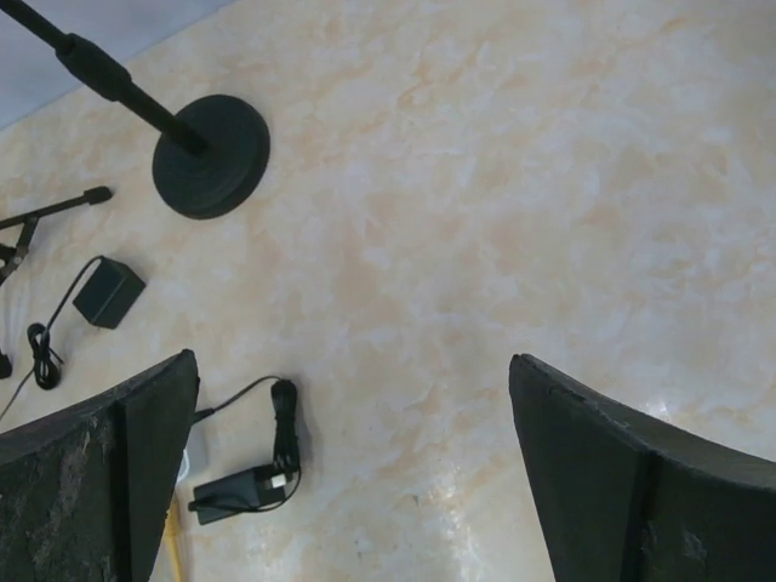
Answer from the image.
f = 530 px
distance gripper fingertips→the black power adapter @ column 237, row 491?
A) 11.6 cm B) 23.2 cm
B

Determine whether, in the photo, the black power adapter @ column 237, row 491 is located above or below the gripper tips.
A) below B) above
A

